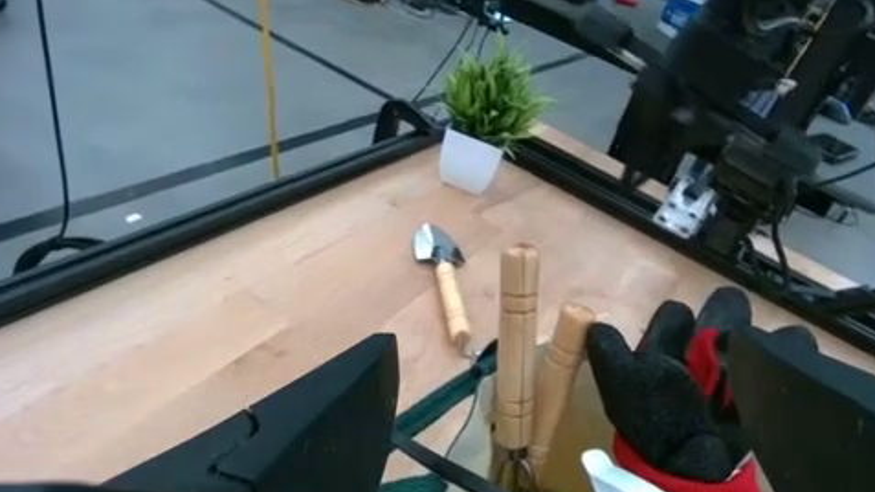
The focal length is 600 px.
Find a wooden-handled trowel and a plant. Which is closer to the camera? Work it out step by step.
Wooden-handled trowel: pixel (435, 248), depth: about 56.0 cm
Plant: pixel (496, 105), depth: about 61.9 cm
Compare the depths: 56.0 < 61.9
Closer to the camera: wooden-handled trowel
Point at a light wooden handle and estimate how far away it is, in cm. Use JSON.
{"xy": [448, 285], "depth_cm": 51.7}
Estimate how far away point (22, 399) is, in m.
0.33
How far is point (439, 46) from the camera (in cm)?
400.0
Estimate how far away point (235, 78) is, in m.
2.67
